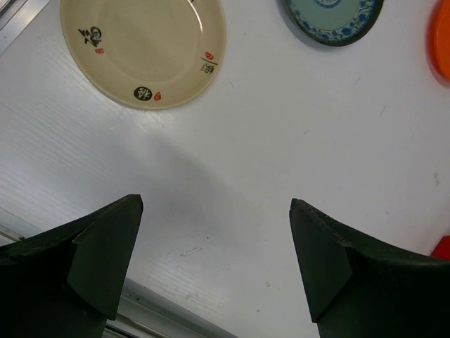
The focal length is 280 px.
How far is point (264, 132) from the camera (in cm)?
33.6
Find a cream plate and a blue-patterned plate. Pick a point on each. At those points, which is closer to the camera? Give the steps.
Cream plate: pixel (150, 53), depth ≈ 27.4 cm
Blue-patterned plate: pixel (335, 22), depth ≈ 33.7 cm
Depths: 27.4 < 33.7
Closer to the camera: cream plate
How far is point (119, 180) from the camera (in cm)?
29.1
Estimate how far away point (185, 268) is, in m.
0.334
